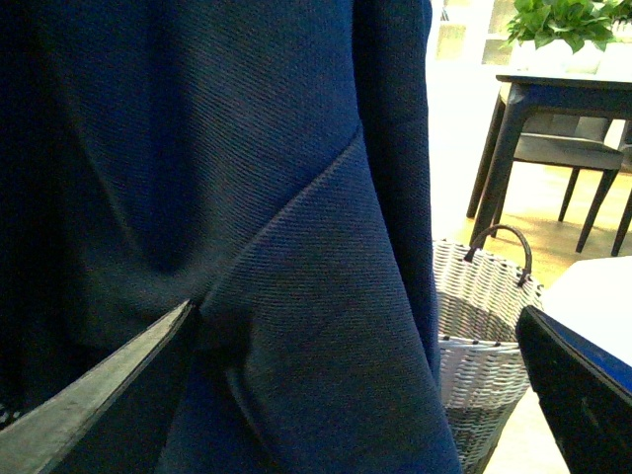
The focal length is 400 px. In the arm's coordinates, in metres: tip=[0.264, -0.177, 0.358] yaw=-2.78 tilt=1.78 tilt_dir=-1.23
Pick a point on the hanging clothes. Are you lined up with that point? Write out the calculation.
Hanging clothes: at (248, 197)
Spot straight below the gripper: (355, 314)
Error right in the image ≈ -0.022 m
Error up in the image ≈ -0.012 m, ignoring height (the point only appears above the landing spot because of the viewpoint)
Image right, in the arm's axes = (cos(yaw), sin(yaw)) = (cos(-2.78), sin(-2.78)) = (-0.935, -0.354)
Image up, in the arm's axes = (-sin(yaw), cos(yaw)) = (0.354, -0.935)
Move = error right · image right + error up · image up = -0.022 · (-0.935, -0.354) + (-0.012) · (0.354, -0.935) = (0.016, 0.019) m
Target = tip + move = (0.264, -0.177) + (0.016, 0.019) = (0.280, -0.158) m
Distance to move = √(0.016² + 0.019²) = 0.025 m
Lined up (within 0.02 m)? 0.025 ≥ 0.02, so no
